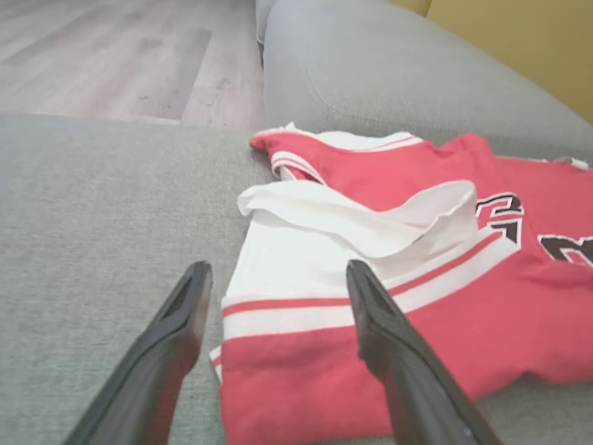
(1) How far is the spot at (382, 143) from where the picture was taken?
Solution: around 0.312 m
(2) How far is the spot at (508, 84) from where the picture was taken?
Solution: around 0.652 m
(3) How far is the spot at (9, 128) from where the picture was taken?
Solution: around 0.258 m
